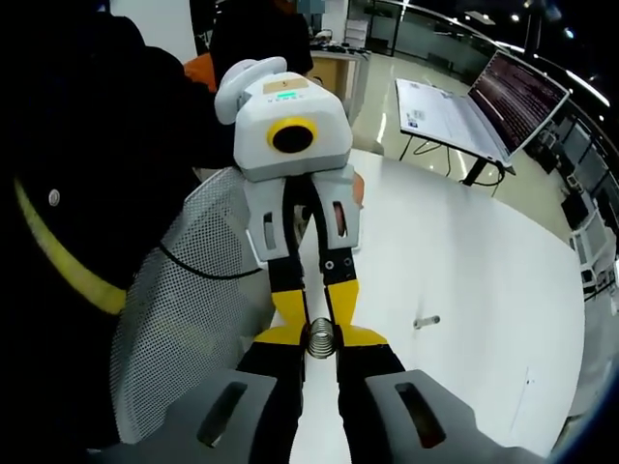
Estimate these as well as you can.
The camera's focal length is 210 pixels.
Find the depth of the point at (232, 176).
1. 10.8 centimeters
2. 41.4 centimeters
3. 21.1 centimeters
3. 21.1 centimeters
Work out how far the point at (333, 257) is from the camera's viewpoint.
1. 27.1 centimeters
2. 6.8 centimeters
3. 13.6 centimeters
3. 13.6 centimeters
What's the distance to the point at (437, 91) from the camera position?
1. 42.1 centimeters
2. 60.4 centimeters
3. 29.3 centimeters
1. 42.1 centimeters
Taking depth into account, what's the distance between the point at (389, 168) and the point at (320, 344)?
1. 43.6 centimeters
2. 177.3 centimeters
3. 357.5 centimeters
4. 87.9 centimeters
1. 43.6 centimeters
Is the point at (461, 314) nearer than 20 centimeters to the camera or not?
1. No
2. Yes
1. No
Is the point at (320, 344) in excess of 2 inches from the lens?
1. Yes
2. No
1. Yes
